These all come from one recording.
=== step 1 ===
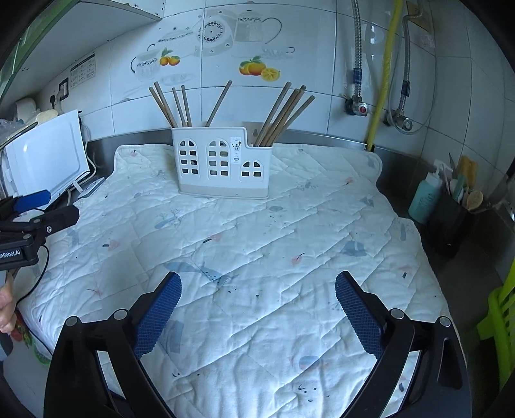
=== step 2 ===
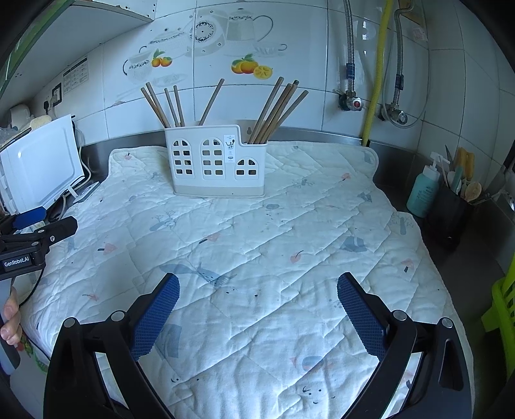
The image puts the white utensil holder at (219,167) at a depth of 0.352m.
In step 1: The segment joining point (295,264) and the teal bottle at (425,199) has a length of 0.366m.
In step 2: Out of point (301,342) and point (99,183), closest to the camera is point (301,342).
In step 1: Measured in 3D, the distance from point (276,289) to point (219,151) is 0.253m.
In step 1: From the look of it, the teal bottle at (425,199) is 0.337m from the camera.
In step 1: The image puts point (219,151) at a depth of 0.338m.
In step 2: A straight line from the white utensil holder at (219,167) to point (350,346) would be 0.340m long.
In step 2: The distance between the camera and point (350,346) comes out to 0.155m.
